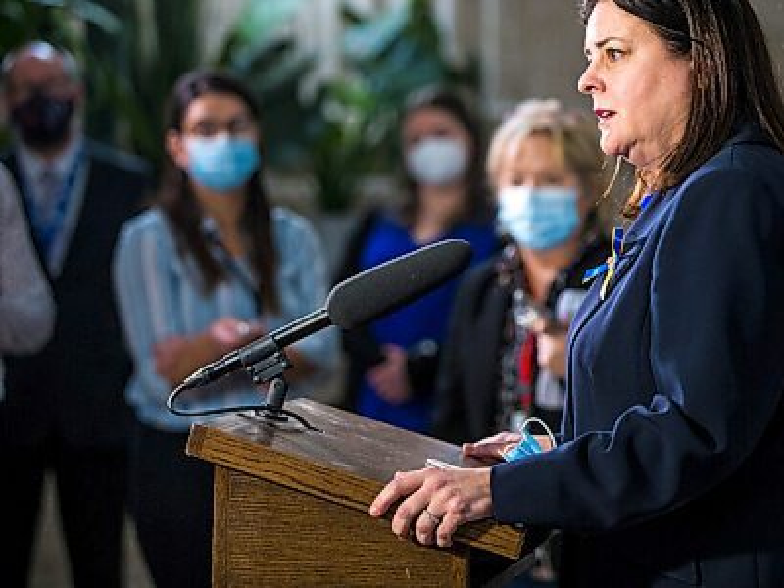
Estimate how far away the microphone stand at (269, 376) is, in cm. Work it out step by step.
Edges: (270, 342), (268, 419)
True size across the line of sight ≈ 9.9 cm
Size in the image = √((270 - 268)² + (419 - 342)²) = 77 px
Focal length ≈ 3550 px
Distance from the camera = focal length × true size / size in the image = 3550 × 9.9 / 77 = 456.4 cm
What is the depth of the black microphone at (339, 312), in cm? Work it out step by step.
Edges: (180, 386), (471, 246)
True size across the line of sight ≈ 41.2 cm
Size in the image = √((471 - 180)² + (386 - 246)²) = 323 px
Distance from the camera = focal length × true size / size in the image = 3550 × 41.2 / 323 = 452.8 cm
